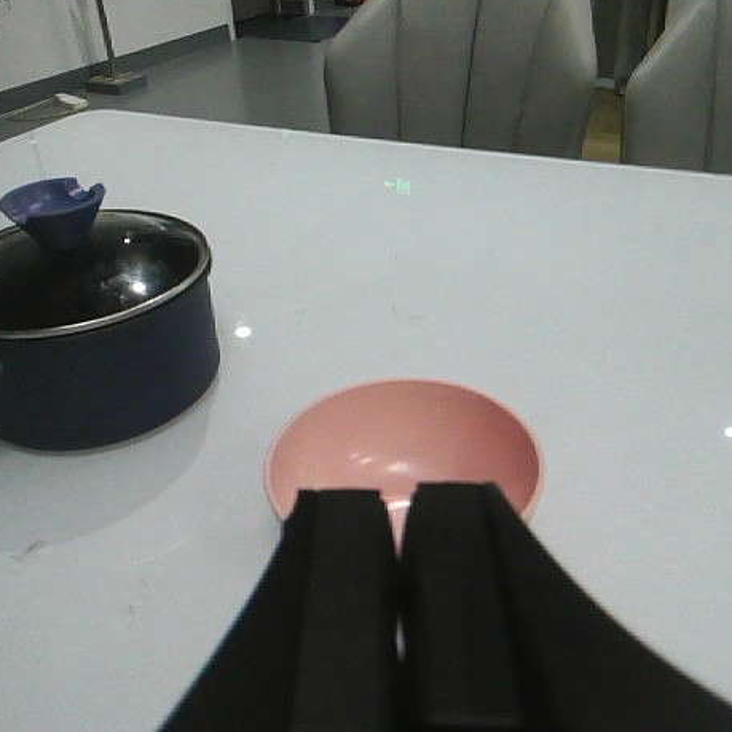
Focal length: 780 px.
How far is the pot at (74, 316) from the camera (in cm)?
47.2
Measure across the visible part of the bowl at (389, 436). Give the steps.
True span ≈ 13.2 cm
Opposite edges: (267, 460), (541, 460)
Span in the image = 541 − 267 = 274 px
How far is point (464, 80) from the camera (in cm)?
143.0
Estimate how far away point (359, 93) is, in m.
1.417
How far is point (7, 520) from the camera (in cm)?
43.5
